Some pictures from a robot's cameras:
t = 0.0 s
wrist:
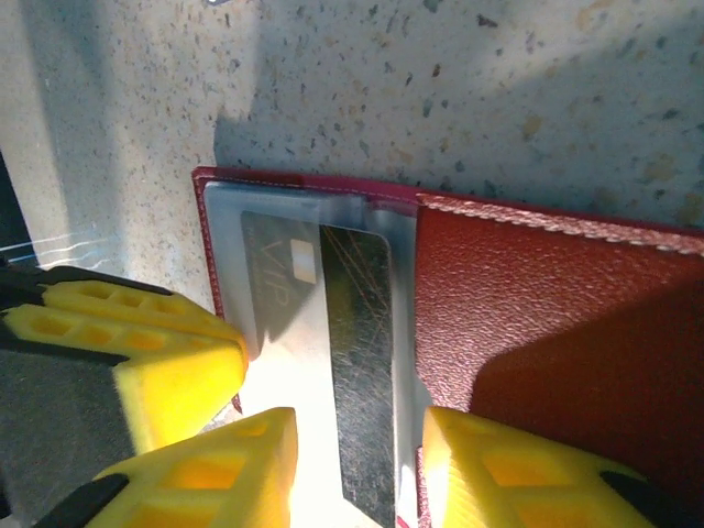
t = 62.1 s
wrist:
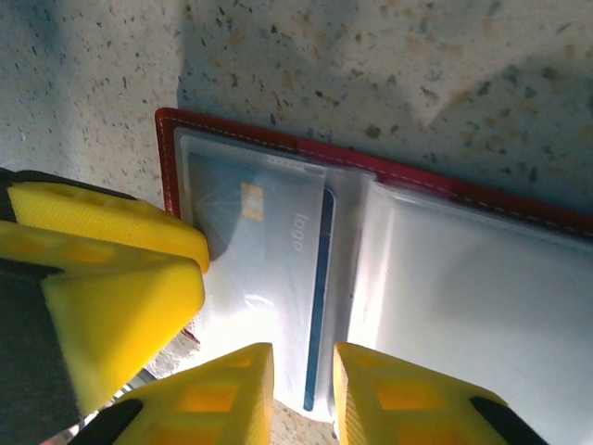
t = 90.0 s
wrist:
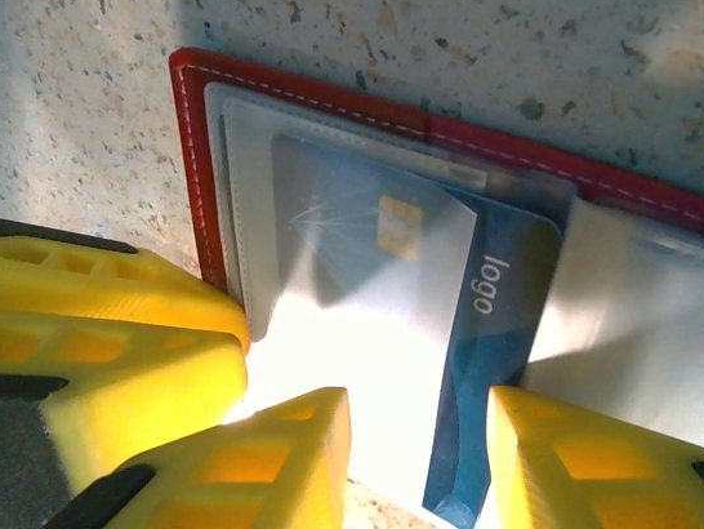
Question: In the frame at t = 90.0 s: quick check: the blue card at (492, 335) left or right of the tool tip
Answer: Right

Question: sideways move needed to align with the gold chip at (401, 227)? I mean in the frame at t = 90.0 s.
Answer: Left by 3 millimeters

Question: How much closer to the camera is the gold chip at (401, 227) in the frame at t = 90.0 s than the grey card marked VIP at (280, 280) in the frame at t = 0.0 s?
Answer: 31 millimeters

